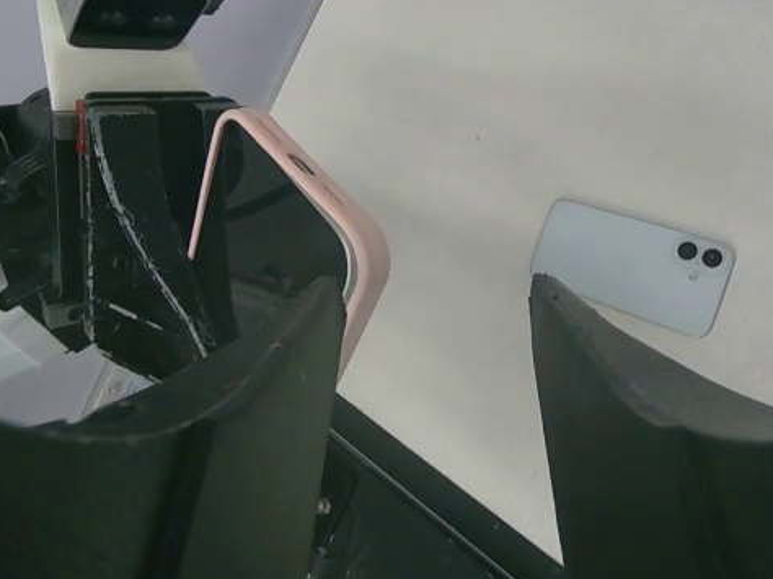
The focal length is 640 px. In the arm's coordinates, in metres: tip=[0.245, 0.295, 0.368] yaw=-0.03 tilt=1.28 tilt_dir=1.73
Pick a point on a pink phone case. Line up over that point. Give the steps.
Pink phone case: at (361, 234)
Where the gripper would land: (704, 388)
Gap right in the image ~ -0.024 m
Gap up in the image ~ 0.018 m
Image right, in the arm's axes = (cos(yaw), sin(yaw)) = (cos(-0.03), sin(-0.03)) = (1.000, -0.030)
Image up, in the arm's axes = (-sin(yaw), cos(yaw)) = (0.030, 1.000)
Move = gap right * image right + gap up * image up = -0.024 * (1.000, -0.030) + 0.018 * (0.030, 1.000) = (-0.023, 0.019) m
New position = tip + move = (0.245, 0.295) + (-0.023, 0.019) = (0.222, 0.314) m
Length of the move = sqrt((-0.023)**2 + 0.019**2) = 0.030 m
Lined up before the move (within 0.02 m)? 0.030 >= 0.02, so no
